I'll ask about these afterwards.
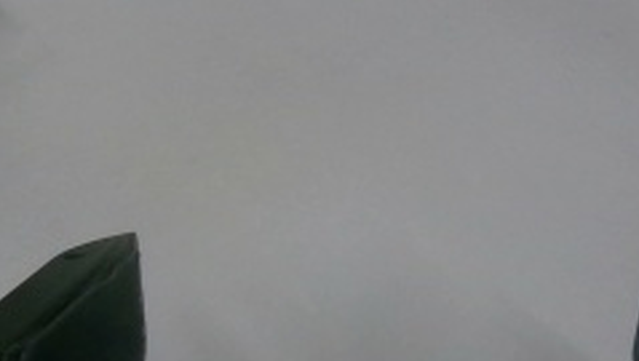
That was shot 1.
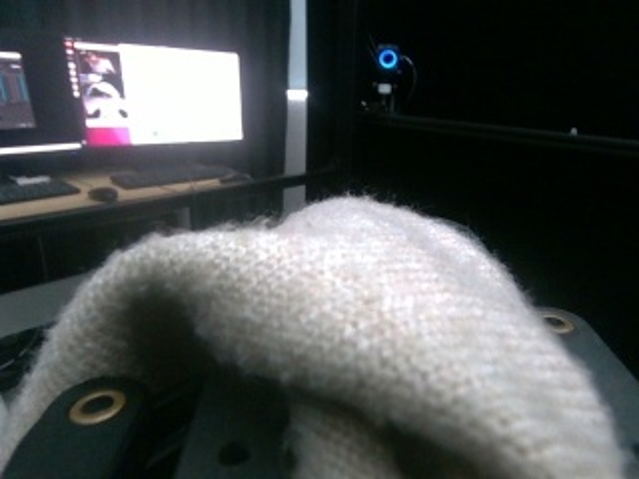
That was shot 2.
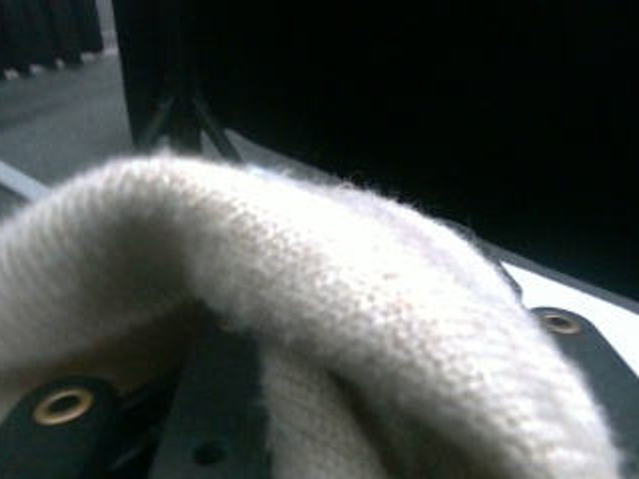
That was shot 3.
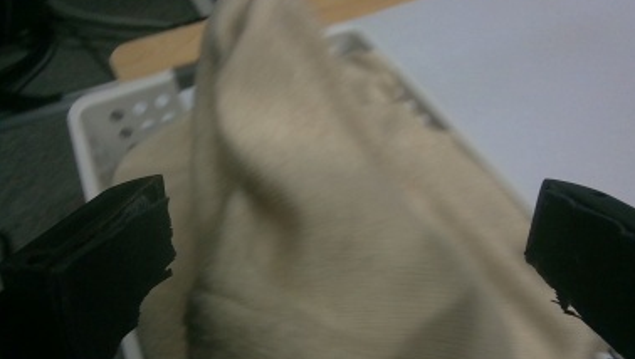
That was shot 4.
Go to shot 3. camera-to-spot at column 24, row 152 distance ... 59 inches
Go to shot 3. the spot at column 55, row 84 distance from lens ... 74 inches
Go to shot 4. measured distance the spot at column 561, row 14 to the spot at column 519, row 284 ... 15 inches
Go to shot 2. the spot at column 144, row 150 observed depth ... 63 inches
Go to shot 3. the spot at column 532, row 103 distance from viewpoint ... 32 inches
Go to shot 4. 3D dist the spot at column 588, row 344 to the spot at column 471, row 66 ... 11 inches
